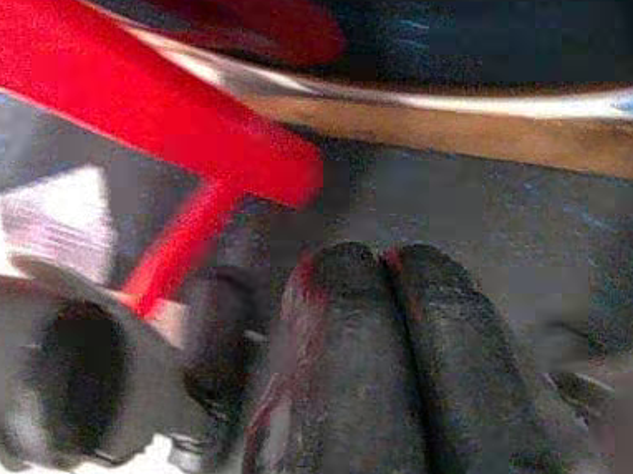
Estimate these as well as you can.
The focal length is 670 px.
- In this image, which is closer: the point at <385, 322> or the point at <78, 57>?
- the point at <385, 322>
- Is the distance from the camera to the point at <304, 189> smaller than the distance from the camera to the point at <75, 315>? True or false?
- false
- Camera-wise, the point at <24, 309> or the point at <421, 151>, which is closer?
- the point at <24, 309>
- From where this photo was taken, how far away is the point at <65, 395>?
- about 300 mm
